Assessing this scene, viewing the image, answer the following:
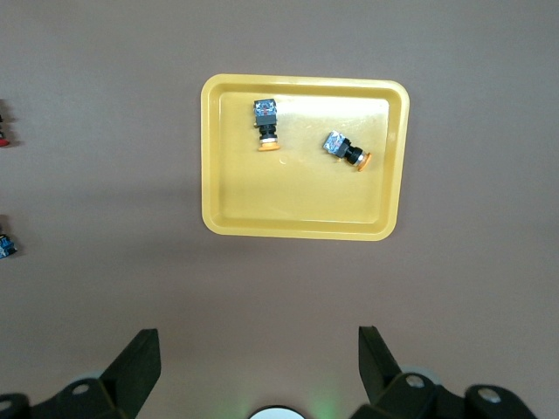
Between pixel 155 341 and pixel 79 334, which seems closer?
pixel 155 341

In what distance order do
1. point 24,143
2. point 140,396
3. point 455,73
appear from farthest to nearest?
point 24,143, point 455,73, point 140,396

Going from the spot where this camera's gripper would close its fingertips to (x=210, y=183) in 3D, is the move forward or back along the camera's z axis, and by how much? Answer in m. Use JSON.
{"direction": "forward", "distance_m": 0.405}

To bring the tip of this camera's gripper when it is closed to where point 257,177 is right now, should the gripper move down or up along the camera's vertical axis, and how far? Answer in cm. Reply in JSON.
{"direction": "up", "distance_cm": 11.8}

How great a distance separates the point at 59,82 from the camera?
563 millimetres

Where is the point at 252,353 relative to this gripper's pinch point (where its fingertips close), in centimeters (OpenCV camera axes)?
(-4.6, 22.2, 49.9)

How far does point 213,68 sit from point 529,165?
21.93 inches

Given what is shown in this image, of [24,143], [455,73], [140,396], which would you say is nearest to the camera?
[140,396]

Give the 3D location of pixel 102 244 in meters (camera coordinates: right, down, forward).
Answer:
(-0.332, 0.063, 0.623)

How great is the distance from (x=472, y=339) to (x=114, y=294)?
69.2 centimetres

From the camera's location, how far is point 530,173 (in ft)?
1.881

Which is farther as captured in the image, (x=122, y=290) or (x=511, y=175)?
(x=122, y=290)

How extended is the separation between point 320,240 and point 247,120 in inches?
9.69

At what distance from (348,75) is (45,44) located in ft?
1.636

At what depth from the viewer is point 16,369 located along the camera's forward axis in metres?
0.686

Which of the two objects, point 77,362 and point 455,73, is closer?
point 455,73

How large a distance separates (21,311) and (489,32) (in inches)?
38.38

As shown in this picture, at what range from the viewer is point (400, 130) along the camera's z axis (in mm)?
542

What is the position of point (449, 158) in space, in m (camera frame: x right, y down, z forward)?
(0.285, -0.089, 0.572)

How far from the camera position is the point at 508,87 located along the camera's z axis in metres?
0.545

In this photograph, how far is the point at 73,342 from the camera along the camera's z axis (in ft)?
2.195

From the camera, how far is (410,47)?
1.761 feet

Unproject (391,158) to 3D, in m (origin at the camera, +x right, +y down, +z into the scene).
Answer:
(0.183, -0.087, 0.562)

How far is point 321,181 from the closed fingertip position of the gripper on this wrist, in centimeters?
44.6

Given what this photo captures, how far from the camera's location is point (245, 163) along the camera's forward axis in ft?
1.922

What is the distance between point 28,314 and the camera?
25.94 inches

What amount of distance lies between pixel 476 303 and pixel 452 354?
0.375 ft
